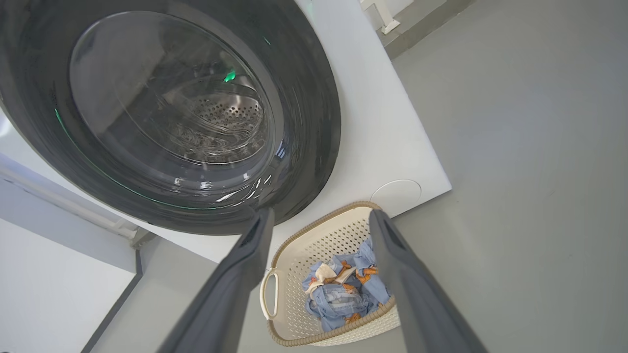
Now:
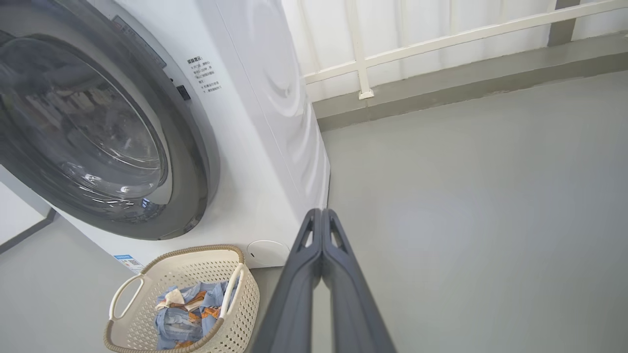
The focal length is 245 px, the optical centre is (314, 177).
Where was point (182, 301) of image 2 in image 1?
[334, 273]
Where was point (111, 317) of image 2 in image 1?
[268, 317]
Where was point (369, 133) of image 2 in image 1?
[416, 60]
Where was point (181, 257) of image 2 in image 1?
[301, 239]
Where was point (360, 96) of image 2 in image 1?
[385, 30]
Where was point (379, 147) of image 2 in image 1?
[437, 66]
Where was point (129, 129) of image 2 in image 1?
[213, 114]
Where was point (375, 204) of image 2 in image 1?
[474, 113]
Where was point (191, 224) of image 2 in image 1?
[316, 187]
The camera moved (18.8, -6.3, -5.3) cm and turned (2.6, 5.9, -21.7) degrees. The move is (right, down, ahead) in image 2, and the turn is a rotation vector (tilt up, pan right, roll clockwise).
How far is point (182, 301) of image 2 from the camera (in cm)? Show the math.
In image 1: (334, 273)
Lens distortion: small
With the camera's turn undone = (334, 273) rotated by (-2.6, -5.9, 21.7) degrees = (270, 282)
Parallax in x = 270 - 182 = 88 px
Pixels from centre = 270 - 314 = -44 px
Depth = (focal length * move right - pixels from centre * move ahead) / parallax = (245 * 18.8 - (-44) * (-5.3)) / 88 = (4606 - 233.2) / 88 = 4372.8 / 88 = 49.7 cm
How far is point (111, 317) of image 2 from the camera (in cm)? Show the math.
In image 1: (268, 317)
Lens distortion: too large to triangulate
Estimated depth ~ 48.1 cm
